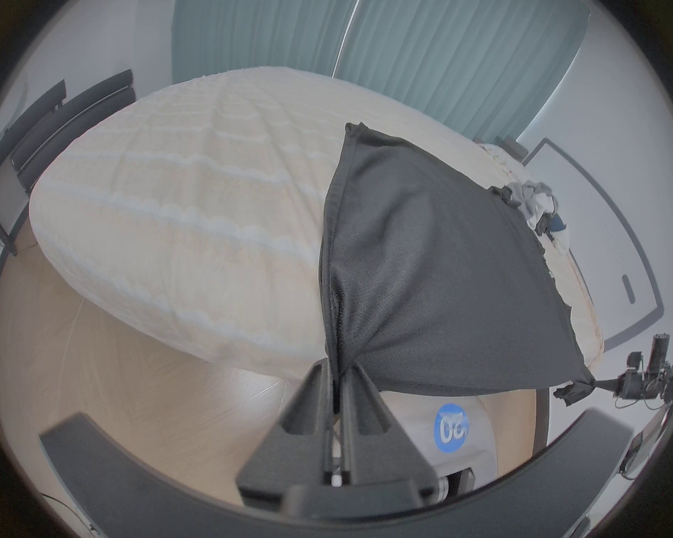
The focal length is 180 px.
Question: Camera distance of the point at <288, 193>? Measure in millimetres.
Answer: 166 millimetres

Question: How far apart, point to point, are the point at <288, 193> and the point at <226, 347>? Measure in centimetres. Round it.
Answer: 15 centimetres

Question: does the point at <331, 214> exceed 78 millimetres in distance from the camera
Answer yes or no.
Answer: Yes

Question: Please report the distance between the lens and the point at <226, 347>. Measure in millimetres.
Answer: 125 millimetres

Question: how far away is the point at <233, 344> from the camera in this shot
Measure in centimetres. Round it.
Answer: 12 centimetres

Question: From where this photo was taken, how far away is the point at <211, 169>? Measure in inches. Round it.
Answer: 6 inches

